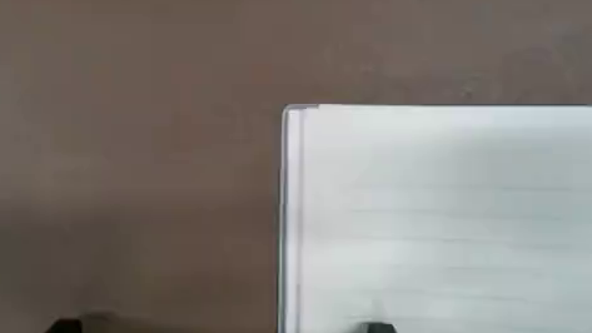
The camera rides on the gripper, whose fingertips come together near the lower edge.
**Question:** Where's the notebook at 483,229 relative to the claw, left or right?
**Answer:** Right!

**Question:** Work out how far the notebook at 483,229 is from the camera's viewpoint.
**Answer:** The notebook at 483,229 sits about 145 mm away.

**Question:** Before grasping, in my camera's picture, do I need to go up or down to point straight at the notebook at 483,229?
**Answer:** Up, in its own frame.

